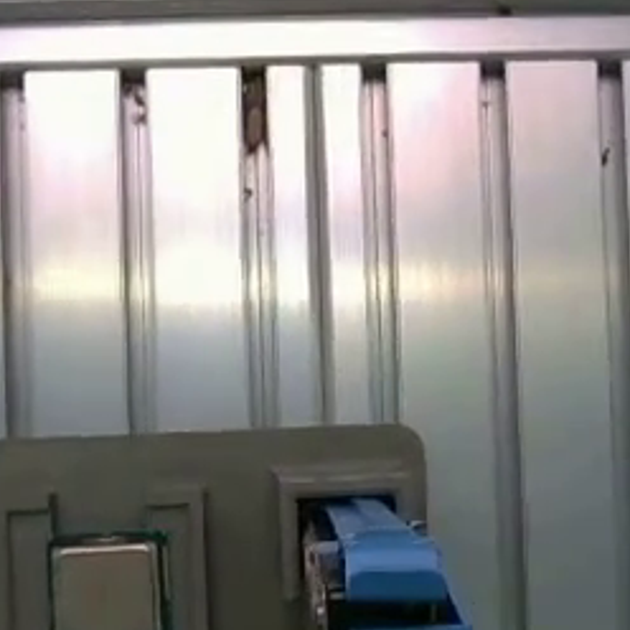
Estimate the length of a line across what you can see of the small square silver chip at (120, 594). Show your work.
Physical size ~ 3.3 cm
Endpoints: (52, 594), (161, 594)
Apparent size = 161 - 52 = 109 px
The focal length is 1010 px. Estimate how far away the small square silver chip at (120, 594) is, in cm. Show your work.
Distance from the camera = focal length * physical size / apparent size = 1010 * 3.3 / 109 = 30.6 cm
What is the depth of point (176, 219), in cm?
33.3
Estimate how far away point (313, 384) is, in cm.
33.3
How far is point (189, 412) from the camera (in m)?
0.331
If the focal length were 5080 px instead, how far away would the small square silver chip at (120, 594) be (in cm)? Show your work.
Distance from the camera = focal length * physical size / apparent size = 5080 * 3.3 / 109 = 153.8 cm
